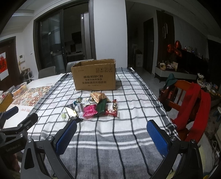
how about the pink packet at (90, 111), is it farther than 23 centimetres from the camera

yes

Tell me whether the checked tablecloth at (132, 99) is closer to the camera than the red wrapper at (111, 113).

no

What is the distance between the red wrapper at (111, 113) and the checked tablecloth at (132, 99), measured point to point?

~14.2 centimetres

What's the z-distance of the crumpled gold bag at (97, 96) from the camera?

~36.1 centimetres

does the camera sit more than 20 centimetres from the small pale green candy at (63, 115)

yes

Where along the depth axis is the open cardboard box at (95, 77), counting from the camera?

~42.2 centimetres

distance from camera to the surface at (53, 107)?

~35.7 centimetres

